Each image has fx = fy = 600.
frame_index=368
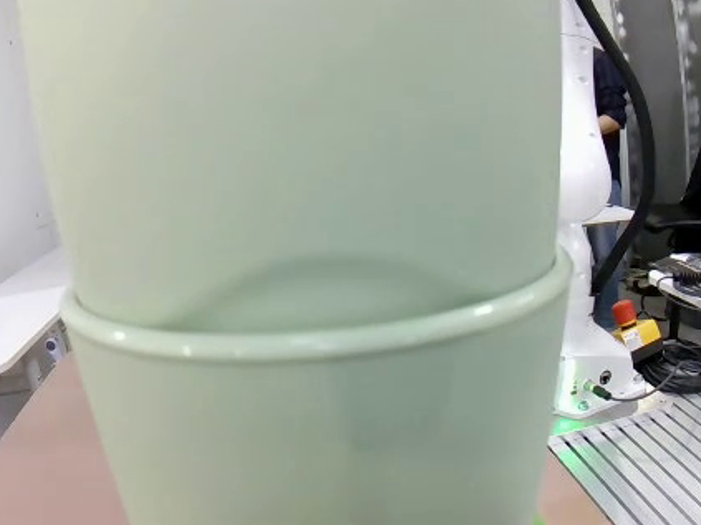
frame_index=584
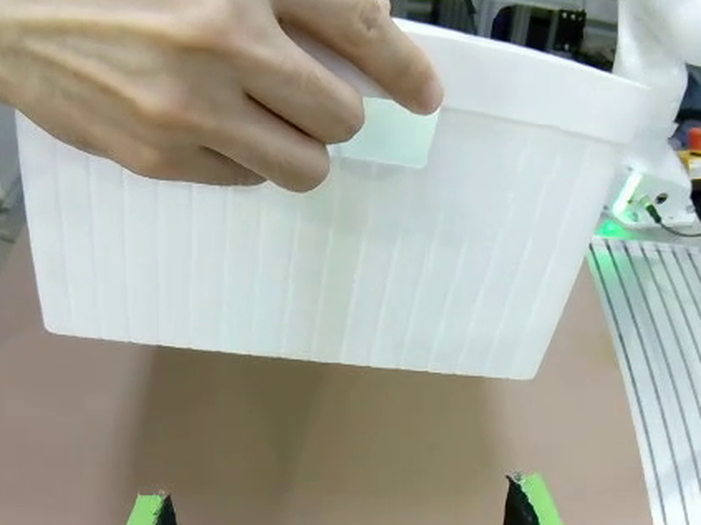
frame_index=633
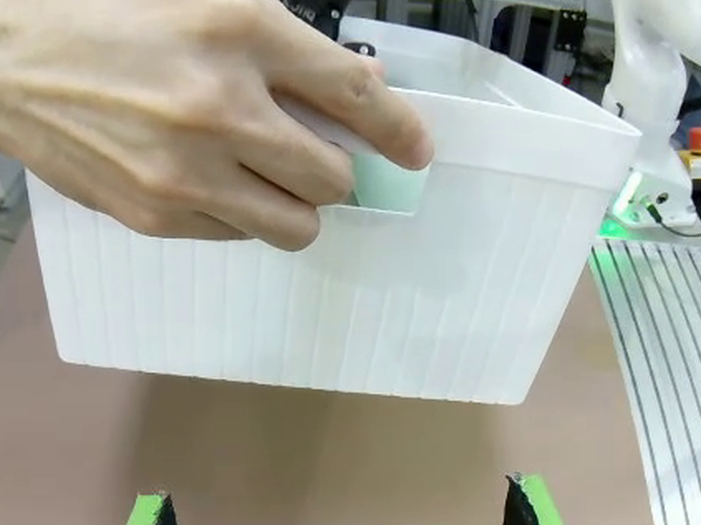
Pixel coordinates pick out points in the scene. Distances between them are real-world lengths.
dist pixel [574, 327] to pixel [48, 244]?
0.46 metres
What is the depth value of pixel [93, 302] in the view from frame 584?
0.28 metres
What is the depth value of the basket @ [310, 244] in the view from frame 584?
0.26 metres
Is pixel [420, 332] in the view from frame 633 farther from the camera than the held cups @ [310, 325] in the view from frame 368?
yes
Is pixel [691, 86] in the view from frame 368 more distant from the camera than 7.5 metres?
no
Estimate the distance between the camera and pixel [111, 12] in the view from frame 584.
0.14 metres
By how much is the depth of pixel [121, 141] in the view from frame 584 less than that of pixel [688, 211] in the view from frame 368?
2.55 metres
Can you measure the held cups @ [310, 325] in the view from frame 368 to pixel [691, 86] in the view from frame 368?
4.03 metres
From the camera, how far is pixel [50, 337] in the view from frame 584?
0.49 metres
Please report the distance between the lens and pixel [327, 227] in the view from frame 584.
0.26 metres
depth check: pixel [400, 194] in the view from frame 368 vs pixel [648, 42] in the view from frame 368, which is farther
pixel [648, 42] in the view from frame 368
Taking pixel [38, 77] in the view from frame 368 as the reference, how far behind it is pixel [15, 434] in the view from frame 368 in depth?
0.59 metres
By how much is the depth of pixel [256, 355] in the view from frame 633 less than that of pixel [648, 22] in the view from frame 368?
3.24 metres
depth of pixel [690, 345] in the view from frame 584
0.71 metres
